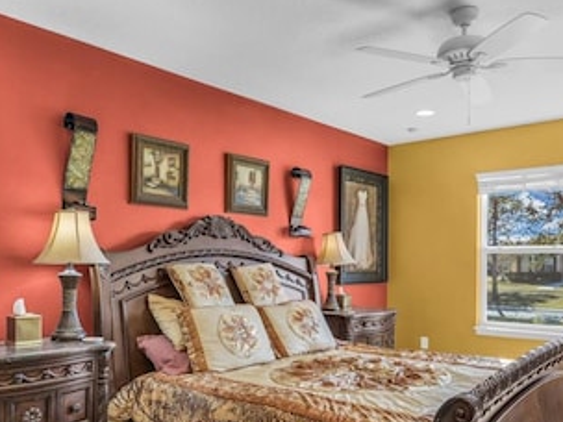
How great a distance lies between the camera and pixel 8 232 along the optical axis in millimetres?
3226

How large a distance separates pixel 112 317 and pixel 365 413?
1890 millimetres

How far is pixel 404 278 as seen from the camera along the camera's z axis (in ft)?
19.3

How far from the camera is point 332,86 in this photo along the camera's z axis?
426 centimetres

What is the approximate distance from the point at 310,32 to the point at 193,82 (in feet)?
4.10

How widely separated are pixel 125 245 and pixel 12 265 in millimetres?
734

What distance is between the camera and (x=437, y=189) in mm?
5720

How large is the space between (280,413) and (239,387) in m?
0.40

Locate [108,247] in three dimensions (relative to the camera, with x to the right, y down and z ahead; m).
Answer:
(-1.14, 0.26, 3.67)

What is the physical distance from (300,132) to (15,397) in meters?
3.35

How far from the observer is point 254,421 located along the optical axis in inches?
96.7

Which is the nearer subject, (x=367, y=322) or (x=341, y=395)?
(x=341, y=395)

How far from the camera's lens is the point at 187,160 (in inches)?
164

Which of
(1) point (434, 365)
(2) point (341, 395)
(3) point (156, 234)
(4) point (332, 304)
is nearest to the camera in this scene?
(2) point (341, 395)

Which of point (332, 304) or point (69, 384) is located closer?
point (69, 384)

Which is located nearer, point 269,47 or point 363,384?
point 363,384

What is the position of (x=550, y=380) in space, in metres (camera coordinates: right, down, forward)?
(1.42, 0.89, 2.65)

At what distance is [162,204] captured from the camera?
3976mm

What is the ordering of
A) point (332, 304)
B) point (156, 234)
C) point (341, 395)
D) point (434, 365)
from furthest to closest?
1. point (332, 304)
2. point (156, 234)
3. point (434, 365)
4. point (341, 395)

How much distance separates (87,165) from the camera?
3.53 m

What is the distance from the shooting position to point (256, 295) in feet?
13.2

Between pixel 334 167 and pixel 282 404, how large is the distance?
3.41 m

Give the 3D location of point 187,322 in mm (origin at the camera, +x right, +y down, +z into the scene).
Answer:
(-575, 708, 3332)
